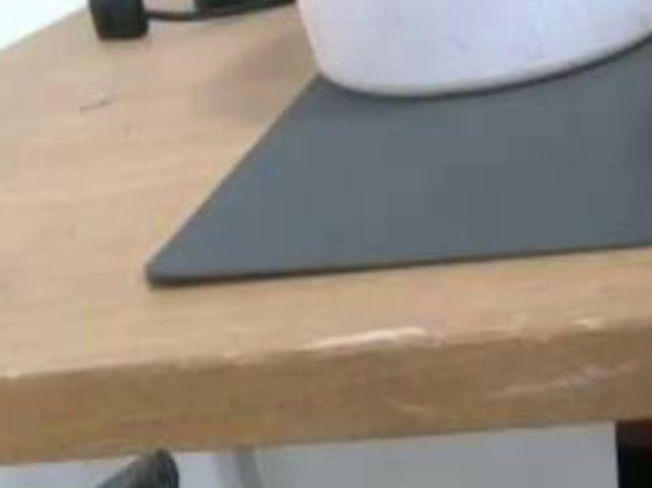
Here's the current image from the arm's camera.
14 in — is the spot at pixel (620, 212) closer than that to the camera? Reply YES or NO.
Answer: YES.
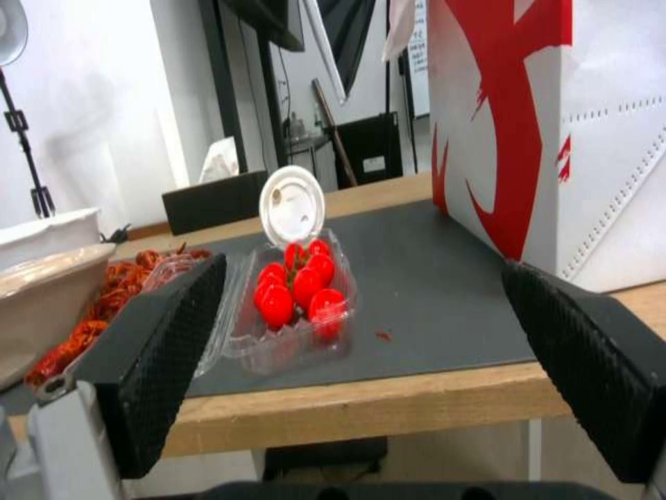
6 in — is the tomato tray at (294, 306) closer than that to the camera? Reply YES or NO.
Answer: NO.
